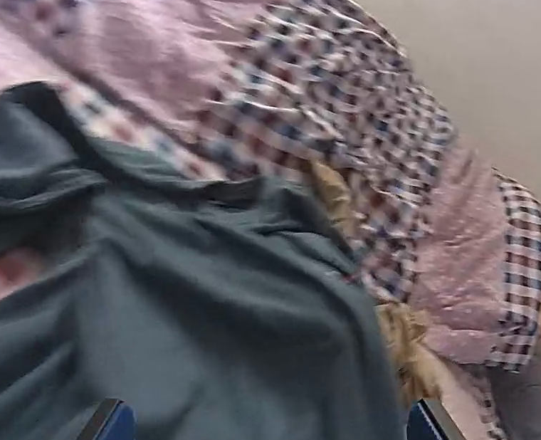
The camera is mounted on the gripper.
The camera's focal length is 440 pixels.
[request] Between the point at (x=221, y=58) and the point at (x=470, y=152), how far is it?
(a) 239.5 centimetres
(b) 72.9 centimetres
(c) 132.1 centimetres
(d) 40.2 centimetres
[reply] b
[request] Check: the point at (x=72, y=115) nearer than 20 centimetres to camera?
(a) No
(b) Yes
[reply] a
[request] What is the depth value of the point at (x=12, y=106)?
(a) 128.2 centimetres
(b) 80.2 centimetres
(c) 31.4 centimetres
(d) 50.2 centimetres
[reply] c
